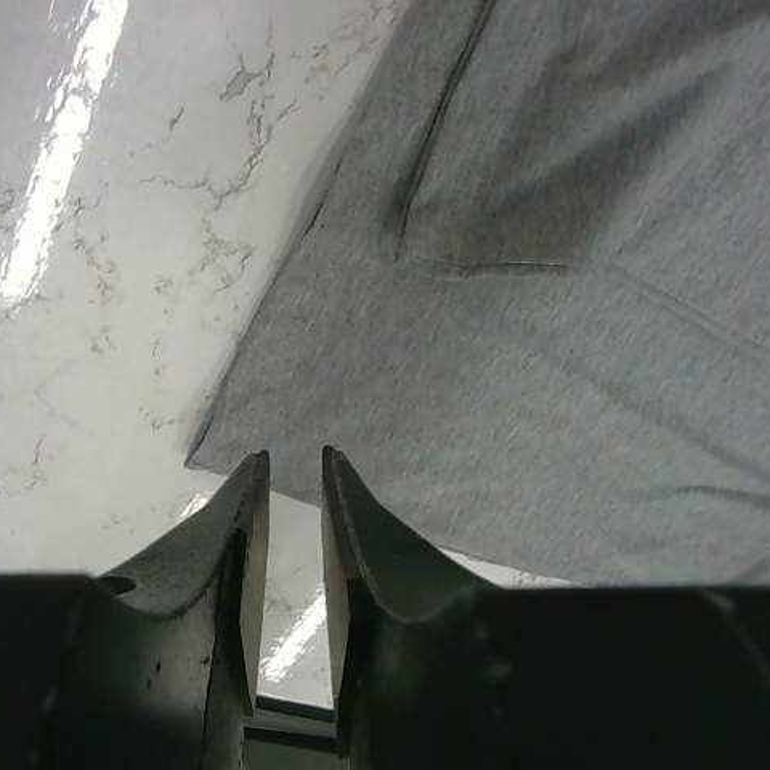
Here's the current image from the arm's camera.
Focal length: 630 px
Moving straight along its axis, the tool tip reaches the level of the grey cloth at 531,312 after 9.4 cm.
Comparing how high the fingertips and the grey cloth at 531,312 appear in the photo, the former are lower.
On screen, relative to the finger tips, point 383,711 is lower.
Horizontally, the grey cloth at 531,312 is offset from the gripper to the right.
